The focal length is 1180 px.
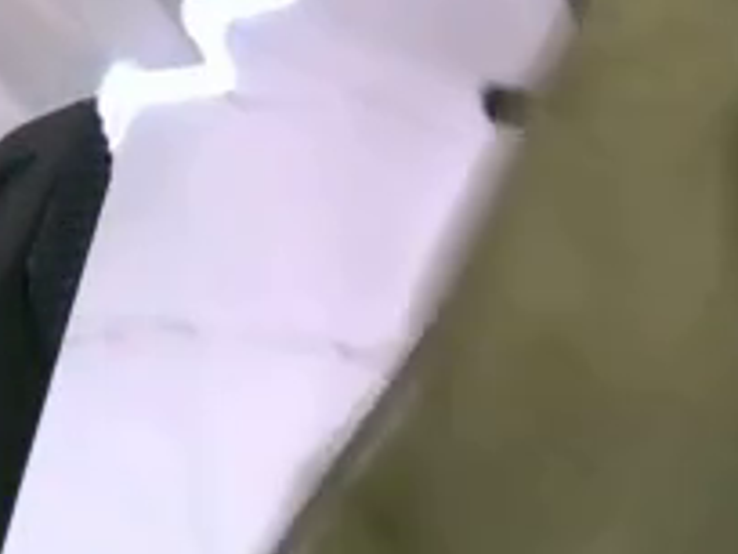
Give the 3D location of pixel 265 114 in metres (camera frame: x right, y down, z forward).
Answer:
(-0.130, -0.210, 1.519)

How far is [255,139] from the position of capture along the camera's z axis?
1506 mm

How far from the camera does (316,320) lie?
1.35 metres

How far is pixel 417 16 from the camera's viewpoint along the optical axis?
1.50 m

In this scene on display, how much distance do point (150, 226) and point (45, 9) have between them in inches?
11.82

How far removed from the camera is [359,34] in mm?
1524

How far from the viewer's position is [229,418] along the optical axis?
4.376 ft

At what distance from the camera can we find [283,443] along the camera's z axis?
4.250ft

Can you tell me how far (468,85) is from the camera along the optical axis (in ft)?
4.69

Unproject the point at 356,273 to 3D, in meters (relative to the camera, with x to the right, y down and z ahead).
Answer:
(-0.011, -0.005, 1.363)

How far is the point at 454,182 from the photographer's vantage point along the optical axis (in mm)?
1372

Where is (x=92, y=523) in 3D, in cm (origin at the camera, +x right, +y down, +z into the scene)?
(-29.8, 26.6, 133.6)

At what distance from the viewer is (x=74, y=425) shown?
1400mm
